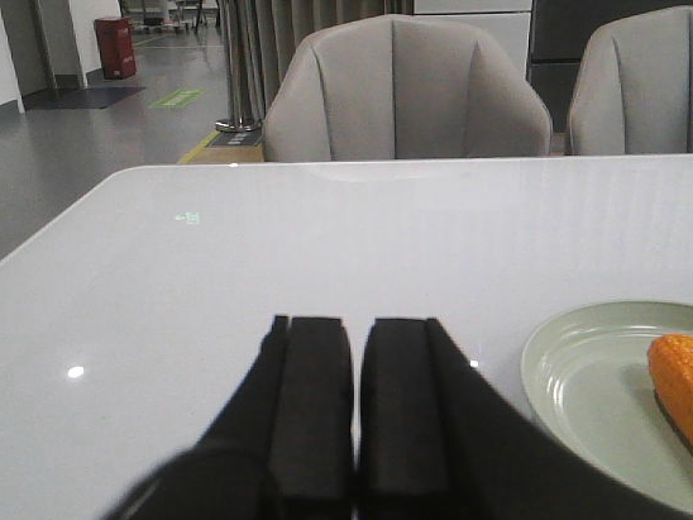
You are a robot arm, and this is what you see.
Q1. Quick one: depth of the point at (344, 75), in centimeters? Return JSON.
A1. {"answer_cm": 107.2}

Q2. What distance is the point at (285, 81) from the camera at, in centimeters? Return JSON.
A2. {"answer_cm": 104.9}

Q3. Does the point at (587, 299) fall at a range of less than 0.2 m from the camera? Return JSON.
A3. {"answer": false}

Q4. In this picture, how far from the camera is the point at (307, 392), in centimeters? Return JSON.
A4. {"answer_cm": 9.0}

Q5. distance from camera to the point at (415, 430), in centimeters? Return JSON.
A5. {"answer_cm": 8.5}

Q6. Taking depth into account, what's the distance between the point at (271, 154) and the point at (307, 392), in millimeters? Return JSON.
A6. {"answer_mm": 942}

